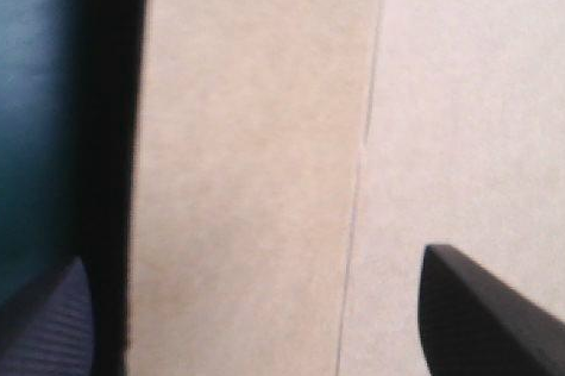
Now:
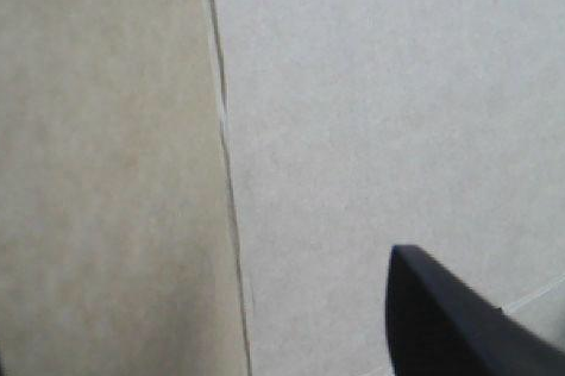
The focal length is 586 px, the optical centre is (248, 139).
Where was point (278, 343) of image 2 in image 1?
[364, 351]
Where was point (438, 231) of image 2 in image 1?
hidden
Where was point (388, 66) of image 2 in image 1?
[481, 134]
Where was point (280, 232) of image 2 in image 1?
[383, 254]
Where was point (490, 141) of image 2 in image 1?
[543, 212]
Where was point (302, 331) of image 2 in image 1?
[383, 345]
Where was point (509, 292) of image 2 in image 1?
hidden
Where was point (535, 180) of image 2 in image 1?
out of view
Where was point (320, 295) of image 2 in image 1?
[401, 316]
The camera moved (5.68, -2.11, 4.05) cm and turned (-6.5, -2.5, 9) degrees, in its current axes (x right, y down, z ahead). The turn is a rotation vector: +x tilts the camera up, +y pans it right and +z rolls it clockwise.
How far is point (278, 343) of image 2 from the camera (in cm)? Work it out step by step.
In image 1: (364, 351)
Lens distortion: small
With the camera's turn undone = (364, 351) rotated by (6.5, 2.5, -9) degrees = (413, 259)
Parallax in x = 413 - 278 = 135 px
Pixels from centre = 413 - 248 = 165 px
Depth = (focal length * move right - pixels from centre * move ahead) / parallax = (586 * 5.68 - 165 * 4.05) / 135 = (3328.48 - 668.25) / 135 = 2660.23 / 135 = 19.7 cm
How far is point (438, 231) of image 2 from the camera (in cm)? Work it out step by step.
In image 1: hidden, so can't triangulate
Depth by eye: about 23.2 cm
